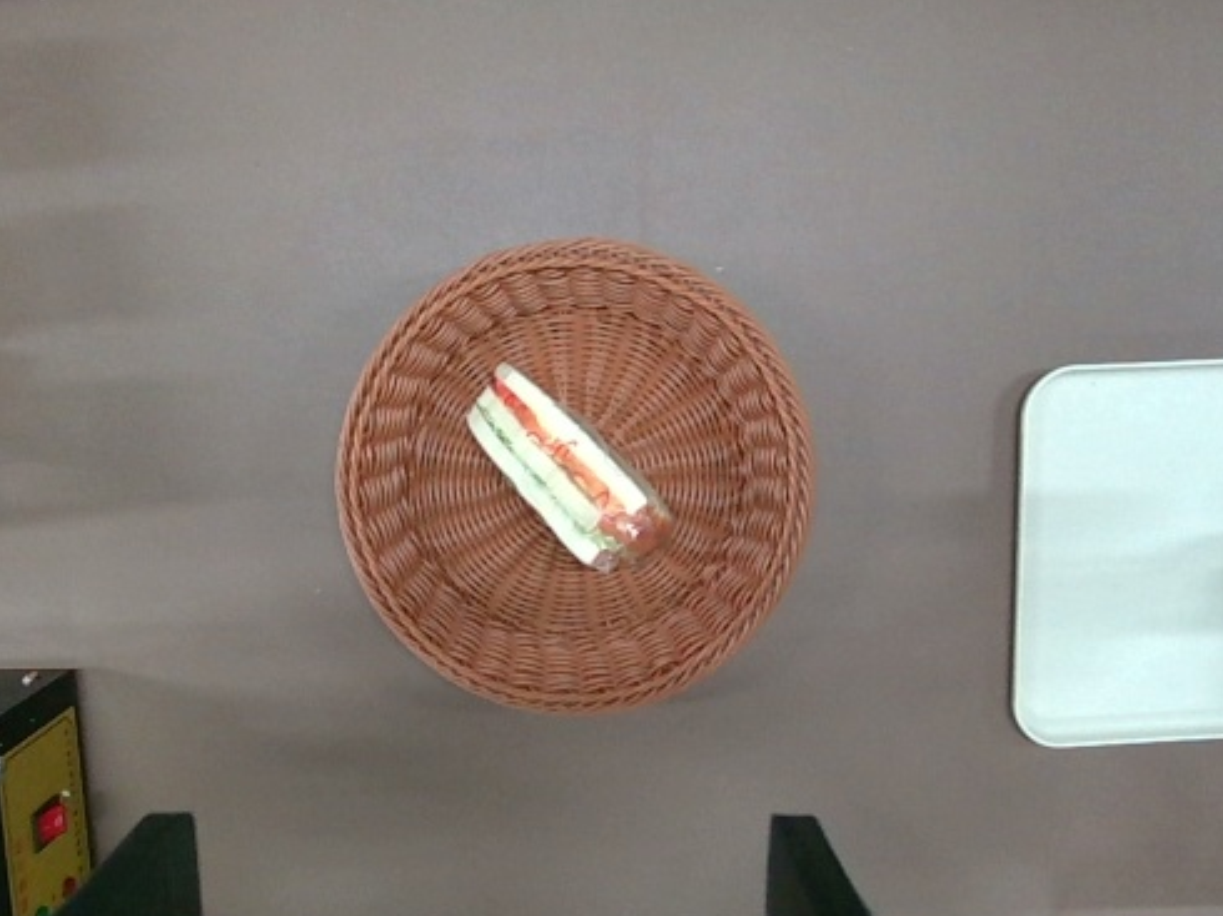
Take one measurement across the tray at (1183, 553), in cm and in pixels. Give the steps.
Physical size ≈ 25.5 cm
Edges: (1183, 363), (1183, 740)
Size in pixels = 740 − 363 = 377 px
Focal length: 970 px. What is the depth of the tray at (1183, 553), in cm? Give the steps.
Depth = focal length × physical size / size in pixels = 970 × 25.5 / 377 = 65.6 cm
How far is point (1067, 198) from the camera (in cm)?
60.1
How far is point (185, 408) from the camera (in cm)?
61.4
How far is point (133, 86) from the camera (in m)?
0.58
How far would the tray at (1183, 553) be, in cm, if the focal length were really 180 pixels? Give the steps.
Depth = focal length × physical size / size in pixels = 180 × 25.5 / 377 = 12.2 cm
